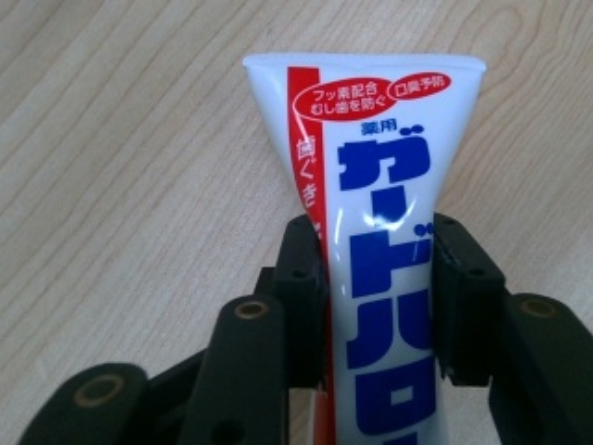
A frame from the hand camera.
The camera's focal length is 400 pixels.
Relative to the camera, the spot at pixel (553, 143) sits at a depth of 120 mm.
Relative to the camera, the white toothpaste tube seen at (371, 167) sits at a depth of 85 mm.
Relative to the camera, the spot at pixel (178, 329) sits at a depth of 123 mm.
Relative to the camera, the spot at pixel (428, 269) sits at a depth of 85 mm.
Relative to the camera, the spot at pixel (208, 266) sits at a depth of 124 mm.
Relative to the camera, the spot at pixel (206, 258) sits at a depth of 124 mm.
